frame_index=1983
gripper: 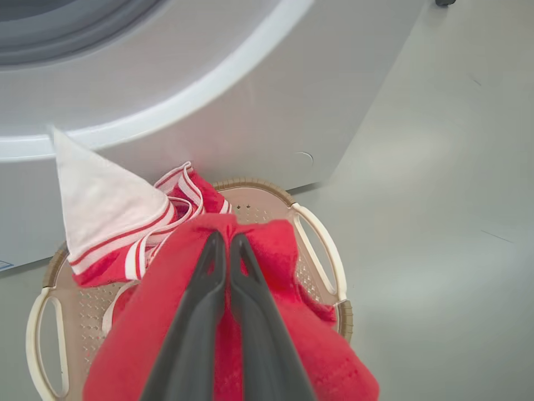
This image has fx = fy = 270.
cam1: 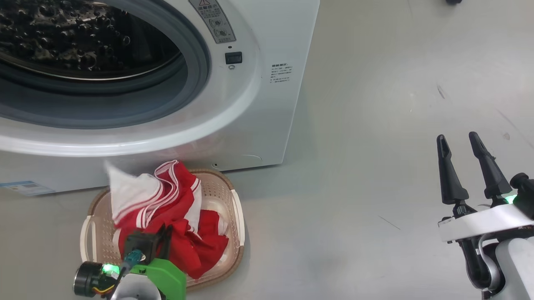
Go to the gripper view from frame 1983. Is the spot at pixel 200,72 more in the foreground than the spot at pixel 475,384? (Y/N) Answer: Y
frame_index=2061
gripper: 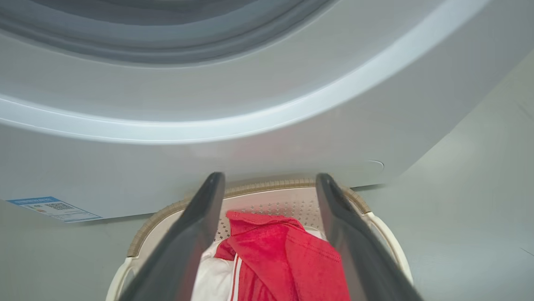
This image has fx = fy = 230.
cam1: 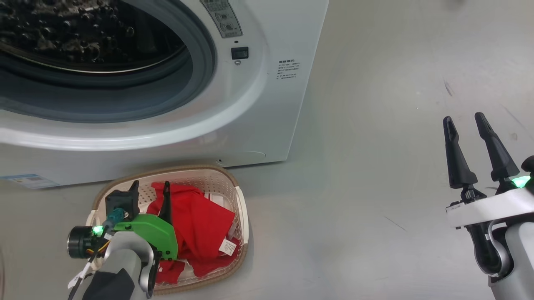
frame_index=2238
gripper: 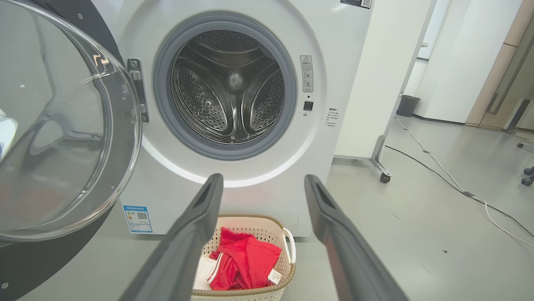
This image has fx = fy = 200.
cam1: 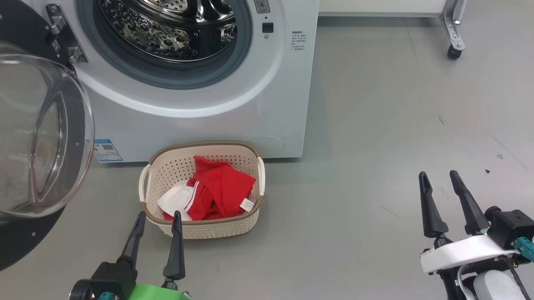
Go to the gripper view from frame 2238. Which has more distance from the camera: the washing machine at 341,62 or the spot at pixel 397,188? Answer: The spot at pixel 397,188 sits farther back.
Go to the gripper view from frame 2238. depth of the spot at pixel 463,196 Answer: Approximately 44.0 inches.
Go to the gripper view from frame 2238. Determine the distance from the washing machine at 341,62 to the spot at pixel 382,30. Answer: It's about 31.4 inches.
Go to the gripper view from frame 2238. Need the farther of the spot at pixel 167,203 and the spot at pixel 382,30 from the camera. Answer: My answer is the spot at pixel 382,30.
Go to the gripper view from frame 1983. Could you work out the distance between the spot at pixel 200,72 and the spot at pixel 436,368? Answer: Close to 22.4 inches.
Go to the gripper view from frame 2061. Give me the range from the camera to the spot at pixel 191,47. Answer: About 7.3 inches from the camera.
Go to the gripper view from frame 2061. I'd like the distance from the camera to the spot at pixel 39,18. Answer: That's 6.1 inches.
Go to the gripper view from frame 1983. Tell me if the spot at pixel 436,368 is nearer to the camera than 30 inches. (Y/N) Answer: Y
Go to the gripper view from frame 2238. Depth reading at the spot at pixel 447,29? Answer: Depth: 101.6 inches.
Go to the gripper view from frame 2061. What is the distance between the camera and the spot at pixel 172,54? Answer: Estimated at 7.3 inches.
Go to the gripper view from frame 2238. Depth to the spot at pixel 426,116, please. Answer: About 114.4 inches from the camera.
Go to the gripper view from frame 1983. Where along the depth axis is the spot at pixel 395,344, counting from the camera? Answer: Somewhere near 18.1 inches.
